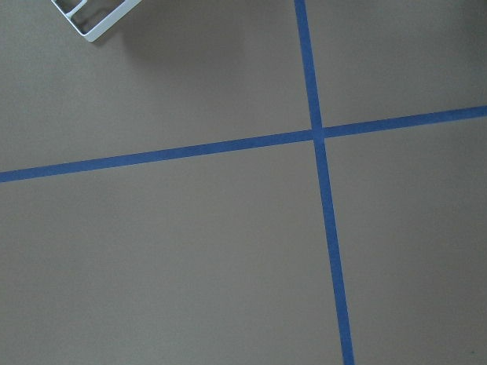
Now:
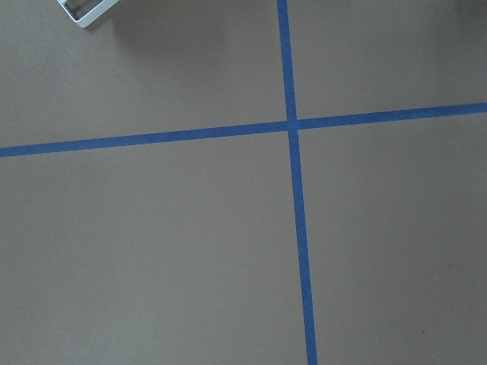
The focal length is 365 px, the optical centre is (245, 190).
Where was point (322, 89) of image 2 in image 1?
[348, 94]
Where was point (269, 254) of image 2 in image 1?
[299, 275]
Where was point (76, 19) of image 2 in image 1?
[83, 33]
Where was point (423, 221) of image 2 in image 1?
[466, 231]
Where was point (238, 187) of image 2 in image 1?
[262, 202]
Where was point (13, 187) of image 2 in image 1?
[20, 213]
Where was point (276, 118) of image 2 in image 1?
[300, 127]
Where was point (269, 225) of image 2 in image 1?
[297, 243]
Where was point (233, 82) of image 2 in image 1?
[252, 91]
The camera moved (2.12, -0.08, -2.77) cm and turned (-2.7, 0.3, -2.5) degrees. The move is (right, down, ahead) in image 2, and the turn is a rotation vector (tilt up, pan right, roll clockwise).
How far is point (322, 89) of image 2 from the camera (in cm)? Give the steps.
In image 1: (348, 94)
Lens distortion: small
Corrected for the turn = (348, 94) rotated by (2.7, -0.3, 2.5) degrees = (352, 80)
Shift in x = 352 - 322 = 30 px
Pixels from centre = 352 - 245 = 107 px
Depth = (focal length * move right - pixels from centre * move ahead) / shift = (365 * 2.12 - 107 * (-2.77)) / 30 = (773.8 - (-296.39)) / 30 = 1070.19 / 30 = 35.7 cm
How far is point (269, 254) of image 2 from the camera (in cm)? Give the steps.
In image 1: (299, 275)
Lens distortion: small
Corrected for the turn = (299, 275) rotated by (2.7, -0.3, 2.5) degrees = (293, 259)
Shift in x = 293 - 269 = 24 px
Pixels from centre = 293 - 245 = 48 px
Depth = (focal length * move right - pixels from centre * move ahead) / shift = (365 * 2.12 - 48 * (-2.77)) / 24 = (773.8 - (-132.96)) / 24 = 906.76 / 24 = 37.8 cm
